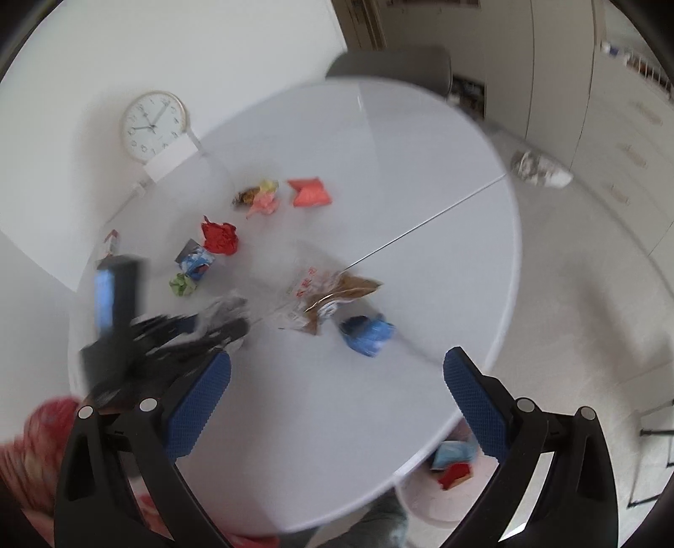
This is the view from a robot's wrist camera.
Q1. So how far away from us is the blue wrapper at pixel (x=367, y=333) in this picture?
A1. 231mm.

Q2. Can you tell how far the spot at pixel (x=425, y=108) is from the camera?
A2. 461mm.

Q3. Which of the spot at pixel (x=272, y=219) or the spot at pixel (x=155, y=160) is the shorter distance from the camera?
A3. The spot at pixel (x=272, y=219).

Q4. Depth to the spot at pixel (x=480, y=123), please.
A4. 1519mm.

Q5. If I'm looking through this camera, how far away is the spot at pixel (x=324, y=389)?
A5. 247mm.

